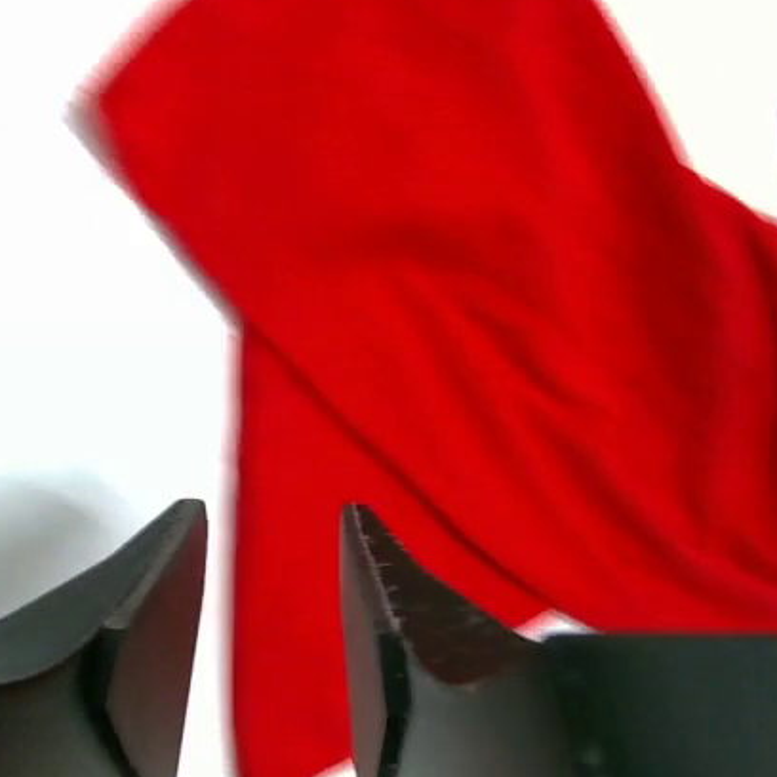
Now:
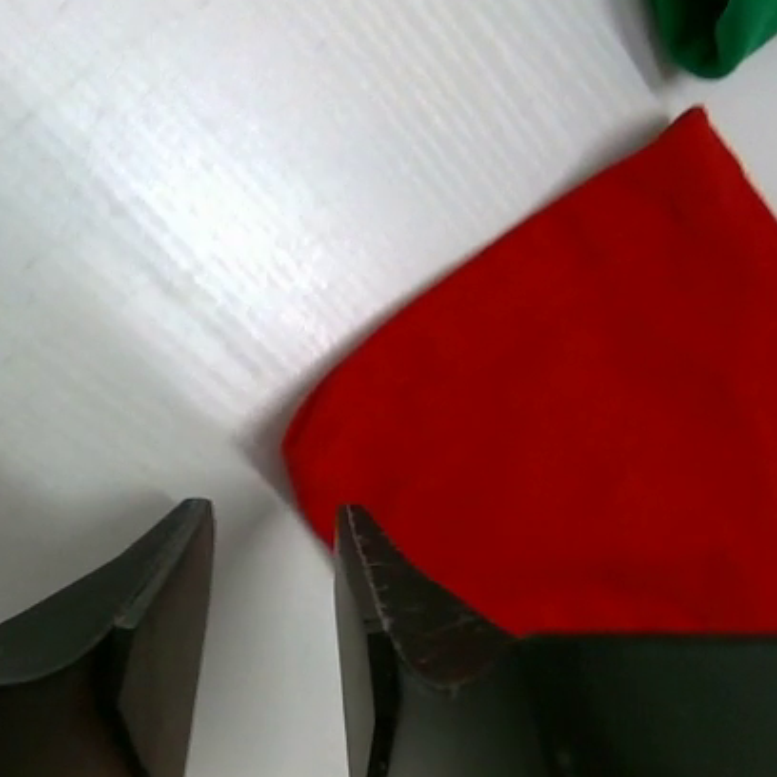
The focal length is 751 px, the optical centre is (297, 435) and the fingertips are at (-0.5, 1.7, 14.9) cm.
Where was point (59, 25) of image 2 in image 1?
out of view
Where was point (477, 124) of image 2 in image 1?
out of view
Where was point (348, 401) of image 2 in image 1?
[155, 78]
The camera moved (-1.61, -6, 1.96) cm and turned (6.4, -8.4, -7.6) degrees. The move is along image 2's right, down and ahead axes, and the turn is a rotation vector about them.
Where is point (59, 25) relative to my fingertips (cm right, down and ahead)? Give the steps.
In image 1: out of view, so can't triangulate
Depth: about 13.8 cm
Right of the camera = (x - centre x) * depth / focal length = (59 - 297) * 13.8 / 751 = -4.4 cm
Down from the camera = (y - centre y) * depth / focal length = (25 - 435) * 13.8 / 751 = -7.5 cm
From the fingertips = (right, down, depth) - fingertips = (-4.4, -7.5, 13.8) - (-0.5, 1.7, 14.9) = (-3.9, -9.2, -1.1) cm
Is that point where the fingertips would close? no
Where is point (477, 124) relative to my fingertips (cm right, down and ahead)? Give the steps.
In image 1: out of view, so can't triangulate
Depth: about 17.2 cm
Right of the camera = (x - centre x) * depth / focal length = (477 - 297) * 17.2 / 751 = 4.1 cm
Down from the camera = (y - centre y) * depth / focal length = (124 - 435) * 17.2 / 751 = -7.1 cm
From the fingertips = (right, down, depth) - fingertips = (4.1, -7.1, 17.2) - (-0.5, 1.7, 14.9) = (4.6, -8.8, 2.3) cm
Is that point where the fingertips would close? no
